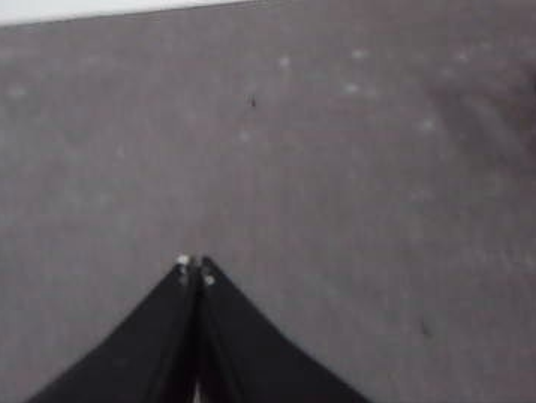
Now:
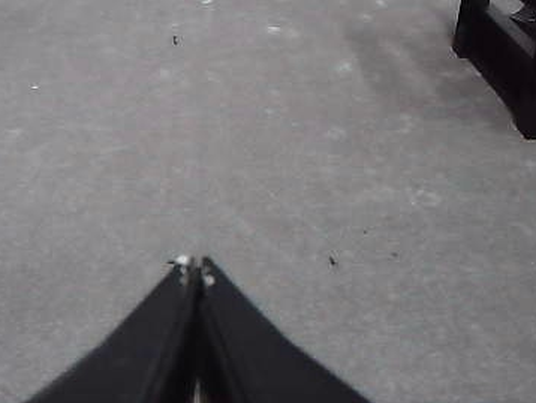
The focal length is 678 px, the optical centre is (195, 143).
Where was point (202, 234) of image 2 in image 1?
[288, 300]
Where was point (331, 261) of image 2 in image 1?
[424, 331]
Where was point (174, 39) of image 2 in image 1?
[252, 102]
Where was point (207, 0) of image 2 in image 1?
[284, 61]
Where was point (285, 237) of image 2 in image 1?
[373, 304]
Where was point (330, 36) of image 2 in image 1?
[411, 94]
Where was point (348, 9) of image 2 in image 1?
[428, 66]
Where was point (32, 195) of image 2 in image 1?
[120, 261]
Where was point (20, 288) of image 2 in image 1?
hidden
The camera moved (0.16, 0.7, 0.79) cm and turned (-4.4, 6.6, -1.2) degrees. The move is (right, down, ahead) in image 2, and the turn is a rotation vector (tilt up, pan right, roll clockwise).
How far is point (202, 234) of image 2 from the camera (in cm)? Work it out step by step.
Match in image 1: (288, 300)
Lens distortion: small
Corrected for the turn = (288, 300) rotated by (4.4, -6.6, 1.2) degrees = (206, 246)
Parallax in y = 246 - 234 = 12 px
Pixels from centre = 246 - 143 = 103 px
Depth = (focal length * move down - pixels from centre * move ahead) / parallax = (678 * 0.7 - 103 * 0.79) / 12 = (474.6 - 81.37) / 12 = 393.23 / 12 = 32.8 cm
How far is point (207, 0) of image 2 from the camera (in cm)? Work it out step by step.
Match in image 1: (284, 61)
Lens distortion: small
Corrected for the turn = (284, 61) rotated by (4.4, -6.6, 1.2) degrees = (208, 10)
Parallax in y = 10 - 0 = 10 px
Pixels from centre = 10 - 143 = -133 px
Depth = (focal length * move down - pixels from centre * move ahead) / parallax = (678 * 0.7 - (-133) * 0.79) / 10 = (474.6 - (-105.07)) / 10 = 579.67 / 10 = 58.0 cm
